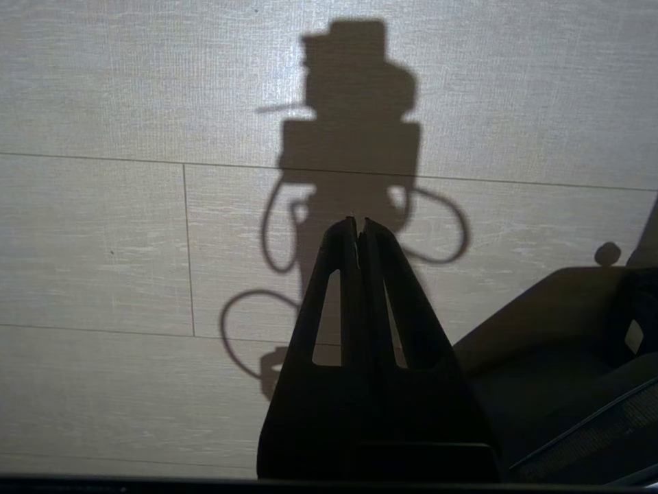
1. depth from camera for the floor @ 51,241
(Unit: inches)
18.0in or so.
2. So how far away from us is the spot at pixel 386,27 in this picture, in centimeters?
Close to 38.7cm.
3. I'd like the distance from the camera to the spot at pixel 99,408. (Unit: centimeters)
53.8cm or so.
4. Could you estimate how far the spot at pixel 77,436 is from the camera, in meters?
It's roughly 0.556m from the lens.
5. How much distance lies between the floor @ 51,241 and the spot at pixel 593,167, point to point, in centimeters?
Somewhere around 55.5cm.
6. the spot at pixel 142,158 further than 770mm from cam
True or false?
false
